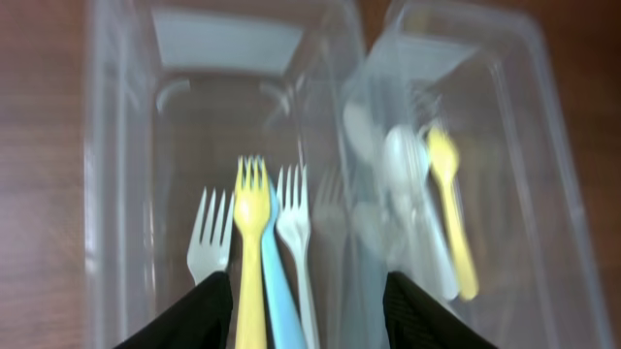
The sideways correction needed to align the end effector with the spoon at (442, 149) is 126 mm right.
Projected onto the approach axis, the distance from the fingertips to the spoon at (442, 149) comes to 208 mm.
